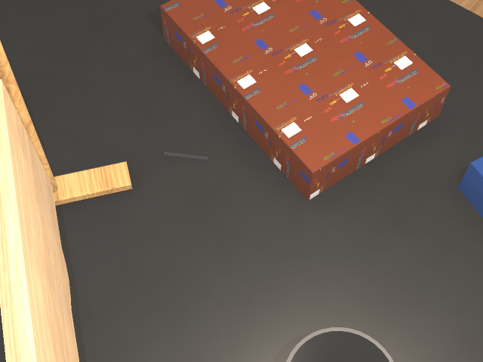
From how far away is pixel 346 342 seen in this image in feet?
1.891

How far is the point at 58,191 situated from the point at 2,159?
0.905 feet

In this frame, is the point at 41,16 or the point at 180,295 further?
the point at 41,16

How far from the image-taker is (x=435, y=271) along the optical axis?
0.716 metres

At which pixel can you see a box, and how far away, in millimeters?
(307, 80), 768 millimeters

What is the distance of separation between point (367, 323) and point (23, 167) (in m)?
0.354

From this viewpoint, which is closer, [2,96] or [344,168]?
[2,96]

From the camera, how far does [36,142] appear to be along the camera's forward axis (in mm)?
669

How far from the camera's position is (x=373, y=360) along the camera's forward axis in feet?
1.880

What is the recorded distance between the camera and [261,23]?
810mm

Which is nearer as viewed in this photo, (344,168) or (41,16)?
(344,168)

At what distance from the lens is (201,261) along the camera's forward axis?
0.718 meters

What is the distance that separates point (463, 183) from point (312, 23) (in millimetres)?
241

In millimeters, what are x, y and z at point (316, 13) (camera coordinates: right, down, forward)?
(85, -189, 819)

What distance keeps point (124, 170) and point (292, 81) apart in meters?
0.200

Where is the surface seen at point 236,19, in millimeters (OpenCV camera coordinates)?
(-5, -180, 812)

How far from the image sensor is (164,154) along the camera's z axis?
780 mm

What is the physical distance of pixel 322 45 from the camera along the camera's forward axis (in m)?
0.794
